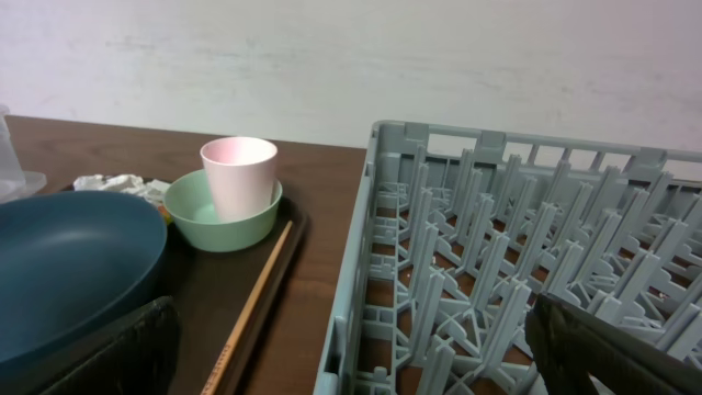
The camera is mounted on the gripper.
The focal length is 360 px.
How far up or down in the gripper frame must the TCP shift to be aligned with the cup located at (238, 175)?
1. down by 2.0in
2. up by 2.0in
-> 1
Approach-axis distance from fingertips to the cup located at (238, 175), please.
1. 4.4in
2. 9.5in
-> 2
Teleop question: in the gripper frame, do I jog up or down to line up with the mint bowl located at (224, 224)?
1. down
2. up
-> 1
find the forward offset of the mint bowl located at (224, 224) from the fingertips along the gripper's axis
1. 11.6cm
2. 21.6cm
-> 2
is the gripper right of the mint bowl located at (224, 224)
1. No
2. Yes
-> 2
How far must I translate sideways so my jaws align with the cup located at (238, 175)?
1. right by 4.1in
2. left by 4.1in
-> 2
